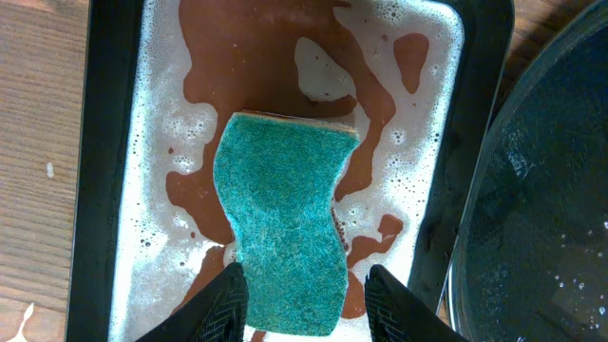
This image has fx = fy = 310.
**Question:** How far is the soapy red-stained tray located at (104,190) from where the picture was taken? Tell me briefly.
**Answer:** Depth: 0.168 m.

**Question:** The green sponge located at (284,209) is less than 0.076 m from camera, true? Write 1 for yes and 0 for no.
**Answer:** 0

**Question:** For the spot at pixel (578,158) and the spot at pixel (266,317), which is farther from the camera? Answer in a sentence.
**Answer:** I'd go with the spot at pixel (578,158).

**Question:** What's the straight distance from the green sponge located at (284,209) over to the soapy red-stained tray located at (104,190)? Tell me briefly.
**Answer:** Around 0.100 m.

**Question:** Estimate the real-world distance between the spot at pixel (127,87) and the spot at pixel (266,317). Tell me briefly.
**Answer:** Close to 0.145 m.

